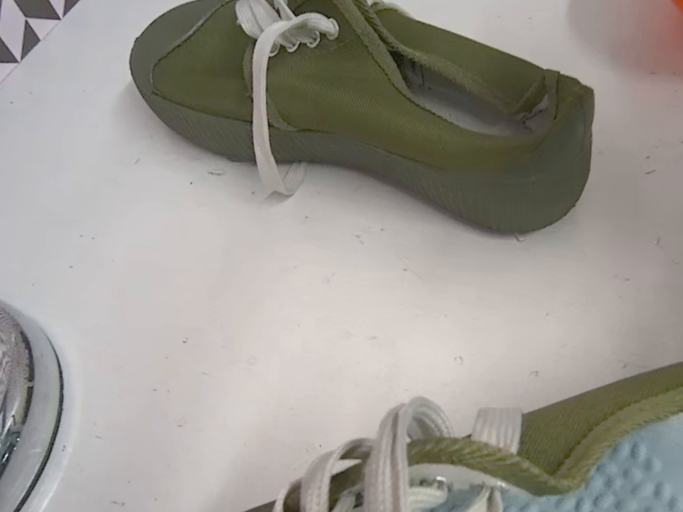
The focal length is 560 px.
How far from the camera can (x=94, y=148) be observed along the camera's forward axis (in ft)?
1.204

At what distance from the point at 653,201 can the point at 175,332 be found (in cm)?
22.9

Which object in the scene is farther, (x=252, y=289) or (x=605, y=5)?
(x=605, y=5)

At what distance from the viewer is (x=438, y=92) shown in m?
0.307

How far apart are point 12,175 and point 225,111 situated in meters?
0.146

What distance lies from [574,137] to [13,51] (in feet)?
1.311

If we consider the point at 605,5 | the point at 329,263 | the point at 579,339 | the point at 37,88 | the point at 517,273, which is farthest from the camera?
the point at 37,88

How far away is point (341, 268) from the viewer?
270 millimetres

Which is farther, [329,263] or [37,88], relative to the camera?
[37,88]

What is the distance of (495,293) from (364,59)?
4.72 inches

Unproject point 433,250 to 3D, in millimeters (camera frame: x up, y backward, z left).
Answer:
(1, -264, -45)

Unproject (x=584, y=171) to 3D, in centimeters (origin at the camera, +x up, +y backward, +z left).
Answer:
(3.5, -25.2, -11.1)

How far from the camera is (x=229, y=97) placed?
311 millimetres

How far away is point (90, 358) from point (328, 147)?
147mm

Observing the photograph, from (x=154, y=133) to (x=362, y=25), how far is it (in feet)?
0.497

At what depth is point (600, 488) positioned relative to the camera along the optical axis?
4.41 inches

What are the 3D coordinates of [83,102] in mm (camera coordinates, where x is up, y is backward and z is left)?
(88, -400, 161)

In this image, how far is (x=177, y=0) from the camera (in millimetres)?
452

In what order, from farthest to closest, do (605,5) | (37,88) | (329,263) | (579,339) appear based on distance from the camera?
(37,88) → (605,5) → (329,263) → (579,339)

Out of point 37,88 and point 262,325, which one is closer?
point 262,325

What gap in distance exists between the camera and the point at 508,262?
0.824 ft

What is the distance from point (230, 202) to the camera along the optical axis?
312mm

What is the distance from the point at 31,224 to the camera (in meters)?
0.334
